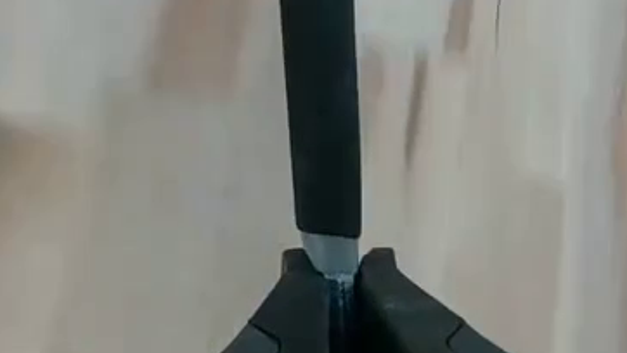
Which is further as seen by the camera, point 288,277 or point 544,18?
point 544,18

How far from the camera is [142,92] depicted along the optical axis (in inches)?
8.00

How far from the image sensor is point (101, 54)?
20.4 cm

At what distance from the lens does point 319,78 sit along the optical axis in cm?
8.7

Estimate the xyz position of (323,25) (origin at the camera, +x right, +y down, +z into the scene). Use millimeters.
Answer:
(1, -23, 86)

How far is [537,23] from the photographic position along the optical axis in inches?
8.82

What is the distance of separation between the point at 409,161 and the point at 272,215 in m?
0.05

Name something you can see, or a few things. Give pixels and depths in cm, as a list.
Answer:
- handle (317, 57): 8.6 cm

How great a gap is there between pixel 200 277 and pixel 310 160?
119mm

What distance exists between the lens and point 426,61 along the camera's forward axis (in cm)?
21.7

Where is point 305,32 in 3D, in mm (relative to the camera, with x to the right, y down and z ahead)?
(-1, -22, 86)

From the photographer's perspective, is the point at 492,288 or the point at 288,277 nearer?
the point at 288,277

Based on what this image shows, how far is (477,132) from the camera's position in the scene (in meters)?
0.21

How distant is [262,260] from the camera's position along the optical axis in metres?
0.20

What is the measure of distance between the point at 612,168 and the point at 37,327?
0.22 m

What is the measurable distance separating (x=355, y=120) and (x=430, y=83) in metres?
0.13

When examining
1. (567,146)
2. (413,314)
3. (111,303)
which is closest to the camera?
(413,314)

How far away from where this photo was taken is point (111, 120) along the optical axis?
20.0 cm
